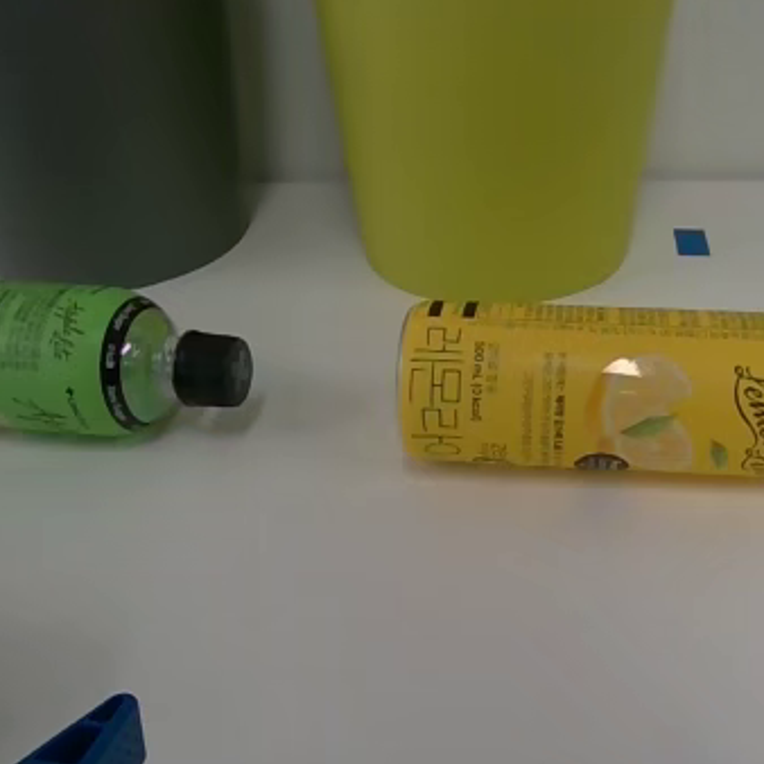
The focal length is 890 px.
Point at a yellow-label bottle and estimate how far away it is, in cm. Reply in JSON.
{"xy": [622, 389], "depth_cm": 32.3}
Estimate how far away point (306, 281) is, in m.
0.506
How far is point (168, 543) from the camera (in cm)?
33.6
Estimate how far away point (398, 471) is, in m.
0.368
